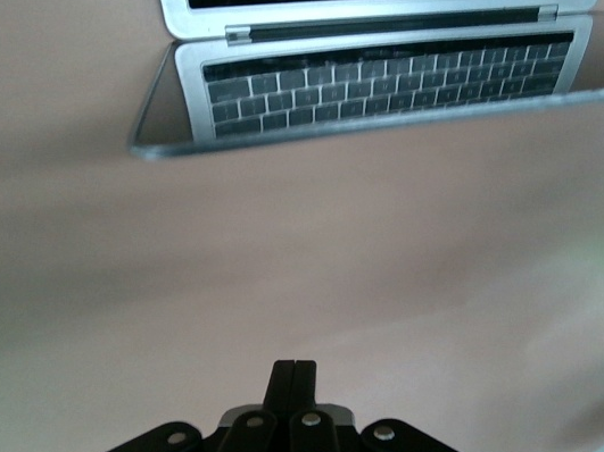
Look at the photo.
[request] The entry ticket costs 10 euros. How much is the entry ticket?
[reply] The entry ticket costs 10 euros.
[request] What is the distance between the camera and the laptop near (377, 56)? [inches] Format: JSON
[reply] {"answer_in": 10.4}
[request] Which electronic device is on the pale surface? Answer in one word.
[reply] Laptop
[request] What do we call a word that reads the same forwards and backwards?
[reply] A word that reads the same in both directions is called a palindrome.
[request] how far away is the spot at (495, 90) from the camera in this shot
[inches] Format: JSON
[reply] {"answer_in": 8.6}
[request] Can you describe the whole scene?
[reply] An open silver laptop with a dark keyboard is at the top of the view, partly cut off by the edge. Below it is a mostly empty, smooth beige-grey surface with soft shadows. A black gripper with round metal fasteners comes in from the bottom.
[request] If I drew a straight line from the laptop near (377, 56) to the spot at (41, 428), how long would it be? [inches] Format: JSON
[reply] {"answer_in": 15.7}
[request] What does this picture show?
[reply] It shows part of an open silver laptop with dark keys on a plain pale surface, with a black gripper at the bottom edge.
